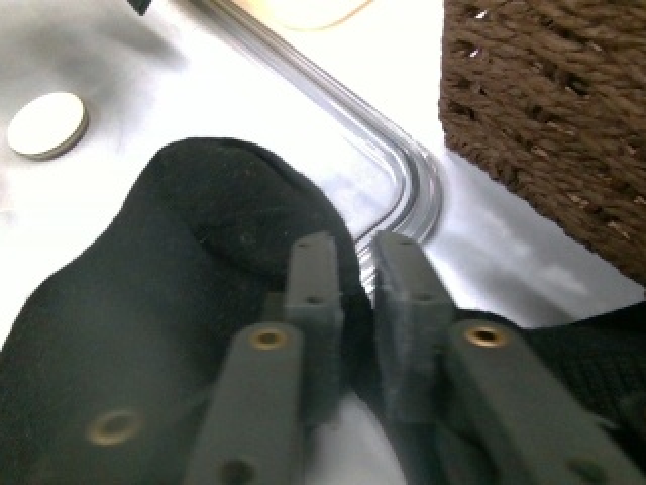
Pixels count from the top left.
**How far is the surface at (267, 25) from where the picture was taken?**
Estimated at 8.0 in.

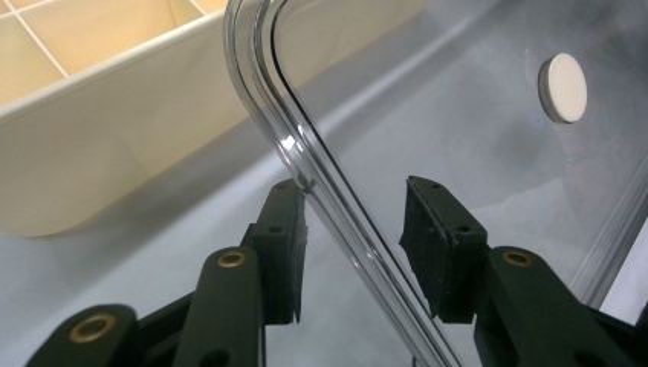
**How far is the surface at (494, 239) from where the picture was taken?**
Estimated at 7.0 in.

